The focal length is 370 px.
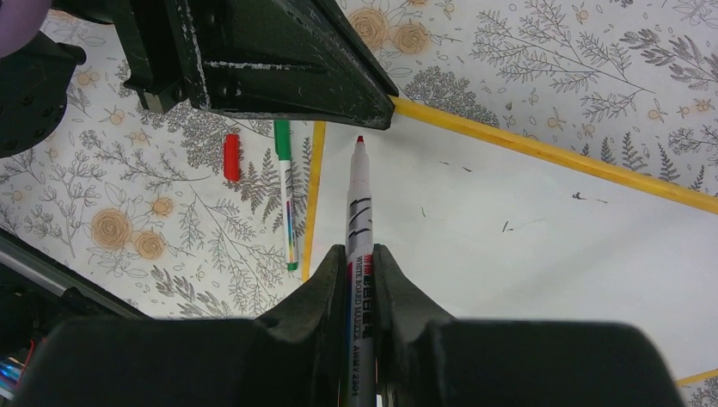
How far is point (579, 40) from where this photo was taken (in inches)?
12.80

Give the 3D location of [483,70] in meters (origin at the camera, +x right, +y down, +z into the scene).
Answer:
(0.111, -0.118, 0.330)

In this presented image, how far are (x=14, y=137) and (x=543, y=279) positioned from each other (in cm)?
30.1

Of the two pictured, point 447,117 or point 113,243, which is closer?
point 447,117

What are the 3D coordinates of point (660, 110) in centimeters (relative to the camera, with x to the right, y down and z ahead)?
(26.7, -8.2, 32.4)

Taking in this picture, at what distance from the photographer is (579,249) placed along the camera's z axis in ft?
0.659

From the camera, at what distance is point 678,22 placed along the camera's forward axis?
0.320m

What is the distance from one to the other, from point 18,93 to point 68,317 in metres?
0.273

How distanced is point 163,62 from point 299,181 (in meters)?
0.198

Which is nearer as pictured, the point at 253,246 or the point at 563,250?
the point at 563,250

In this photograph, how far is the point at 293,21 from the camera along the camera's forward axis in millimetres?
140

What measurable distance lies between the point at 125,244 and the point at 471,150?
0.336 m

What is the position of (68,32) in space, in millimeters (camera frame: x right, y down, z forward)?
(-272, -160, 348)

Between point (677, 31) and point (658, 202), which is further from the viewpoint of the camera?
point (677, 31)

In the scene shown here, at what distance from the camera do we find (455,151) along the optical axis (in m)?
0.175

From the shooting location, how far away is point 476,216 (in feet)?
0.670

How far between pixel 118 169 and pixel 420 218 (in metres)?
0.298

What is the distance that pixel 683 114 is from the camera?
0.324m

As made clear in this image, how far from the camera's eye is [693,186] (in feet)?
1.070

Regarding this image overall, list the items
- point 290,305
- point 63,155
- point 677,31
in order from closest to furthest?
point 290,305
point 677,31
point 63,155

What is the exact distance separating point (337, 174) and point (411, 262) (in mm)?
88

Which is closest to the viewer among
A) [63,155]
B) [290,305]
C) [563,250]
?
[290,305]

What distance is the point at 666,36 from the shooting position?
0.321 meters
